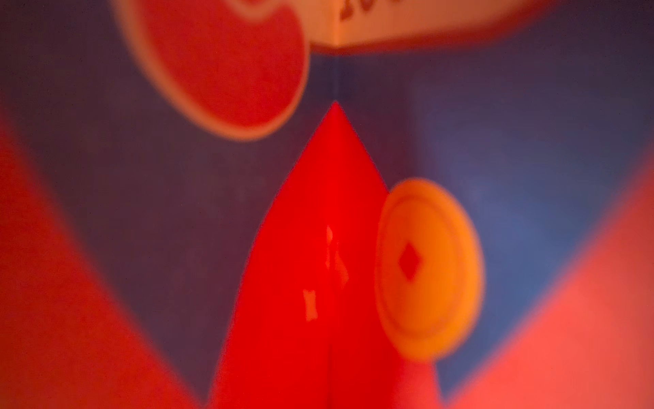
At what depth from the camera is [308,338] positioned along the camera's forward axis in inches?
3.16

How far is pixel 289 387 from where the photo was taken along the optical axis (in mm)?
63

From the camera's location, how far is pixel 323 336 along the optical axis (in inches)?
3.98

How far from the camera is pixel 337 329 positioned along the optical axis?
0.340 feet

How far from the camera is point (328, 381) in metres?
0.065

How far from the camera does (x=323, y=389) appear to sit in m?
0.090
